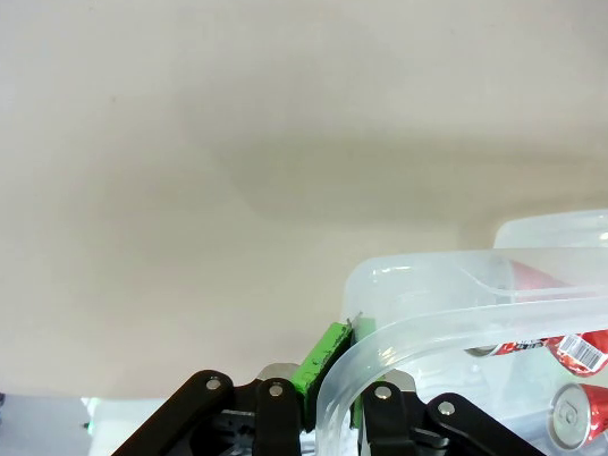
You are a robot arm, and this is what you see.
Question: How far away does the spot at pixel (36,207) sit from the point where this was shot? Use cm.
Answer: The spot at pixel (36,207) sits about 33.1cm away.

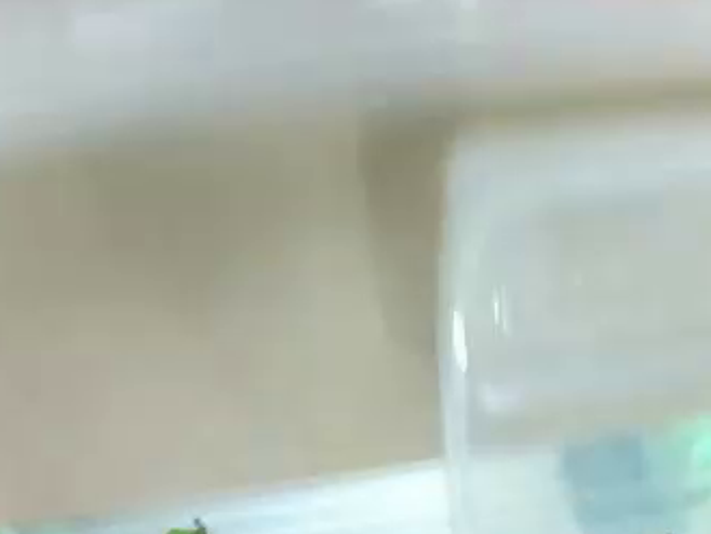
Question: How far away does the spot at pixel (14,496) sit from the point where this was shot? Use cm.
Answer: The spot at pixel (14,496) sits about 42.0cm away.

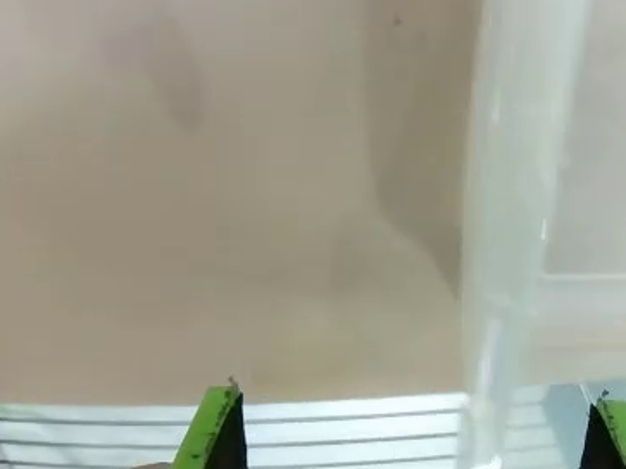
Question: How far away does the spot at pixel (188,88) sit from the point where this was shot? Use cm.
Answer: The spot at pixel (188,88) sits about 18.8cm away.

